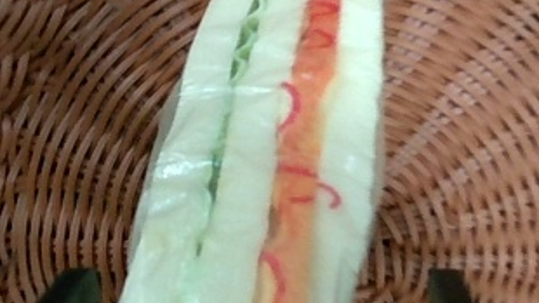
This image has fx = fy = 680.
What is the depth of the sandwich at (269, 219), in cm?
15.0
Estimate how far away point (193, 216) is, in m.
0.143
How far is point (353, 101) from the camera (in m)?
0.163
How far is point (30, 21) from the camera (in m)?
0.207
